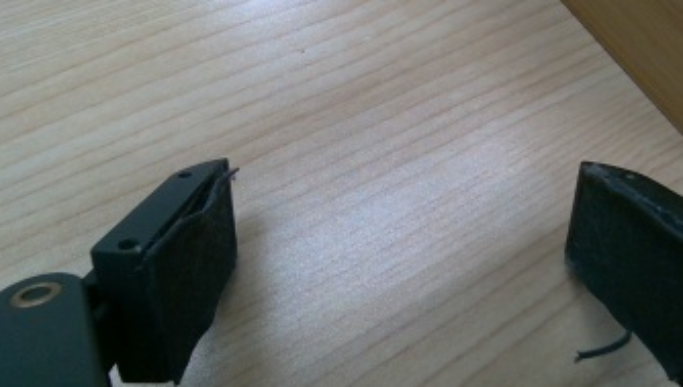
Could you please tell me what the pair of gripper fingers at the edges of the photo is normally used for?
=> Gripper fingers like these are normally used for grasping and holding objects.
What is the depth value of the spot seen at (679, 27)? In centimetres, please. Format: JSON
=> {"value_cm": 10.8}
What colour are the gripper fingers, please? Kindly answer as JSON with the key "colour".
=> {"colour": "black"}
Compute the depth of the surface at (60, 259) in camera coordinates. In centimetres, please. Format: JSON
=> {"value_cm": 11.0}
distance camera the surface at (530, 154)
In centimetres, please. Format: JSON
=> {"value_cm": 11.7}
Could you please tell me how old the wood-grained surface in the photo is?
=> I'm sorry, but I can't tell the age of the wood-grained surface from the photo.
